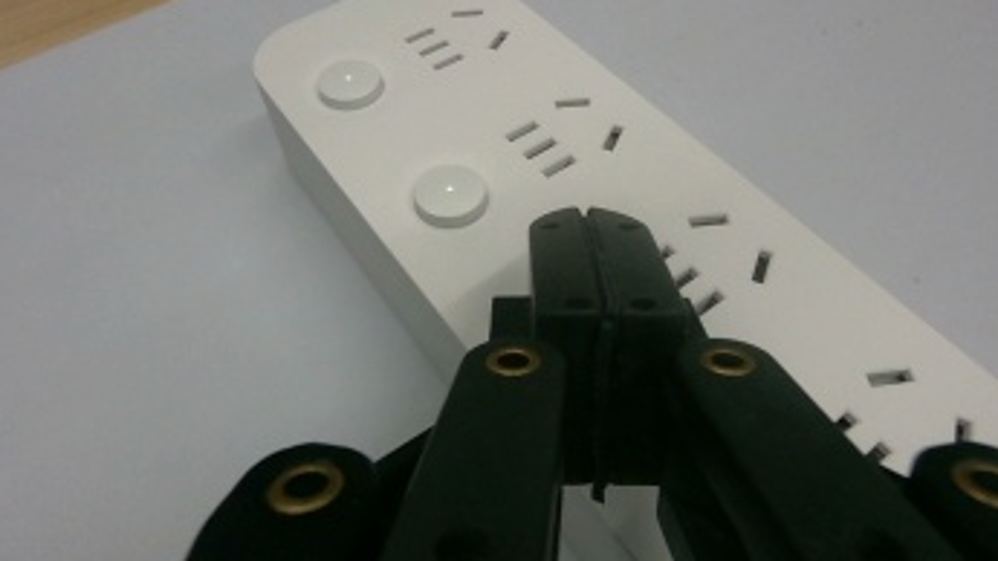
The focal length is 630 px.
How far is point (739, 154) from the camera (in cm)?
17.7
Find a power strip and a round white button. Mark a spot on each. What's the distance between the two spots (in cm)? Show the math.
Power strip: at (458, 125), depth ≈ 13.6 cm
Round white button: at (449, 189), depth ≈ 12.3 cm
Difference across the image ≈ 1.6 cm
Depth difference = 13.6 - 12.3 = 1.3 cm
Distance = √(difference across the image² + depth difference²) = √(1.6² + 1.3²) = 2.1 cm
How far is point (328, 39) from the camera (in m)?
0.151
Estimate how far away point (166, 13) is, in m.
0.212
